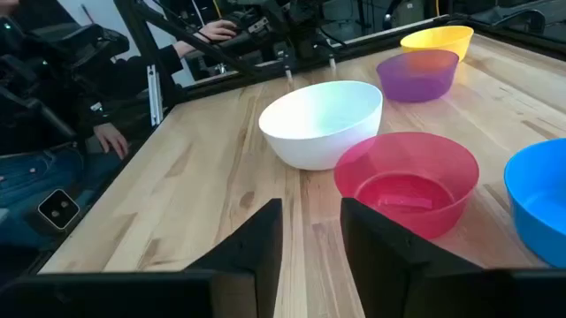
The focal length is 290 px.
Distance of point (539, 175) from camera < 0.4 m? Yes
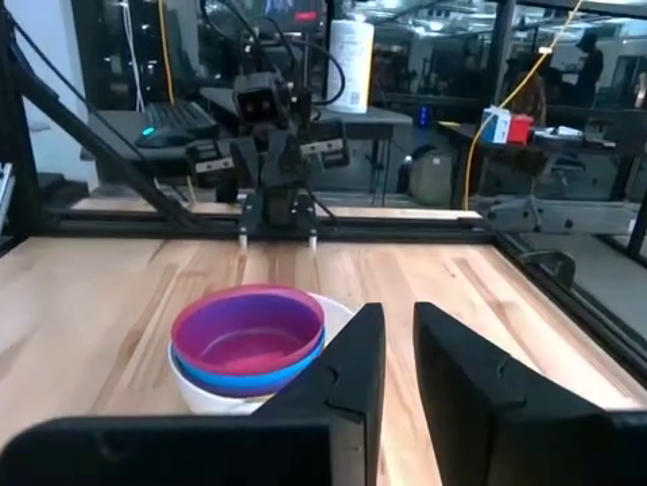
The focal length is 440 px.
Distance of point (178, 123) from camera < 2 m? Yes
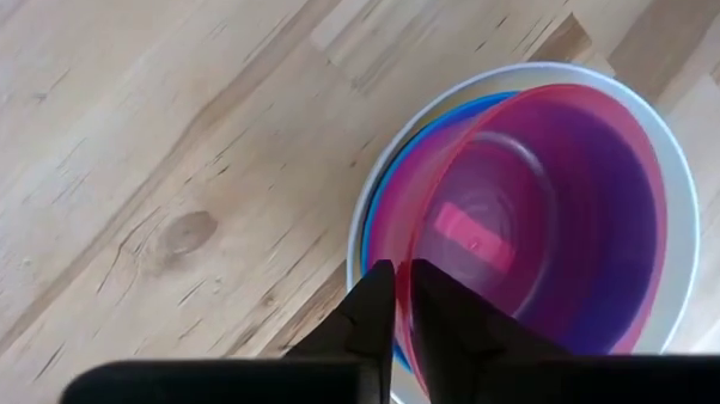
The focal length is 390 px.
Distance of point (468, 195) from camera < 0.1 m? No
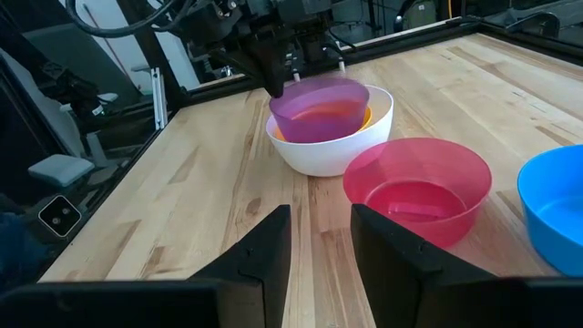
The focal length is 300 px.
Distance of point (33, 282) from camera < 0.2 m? No
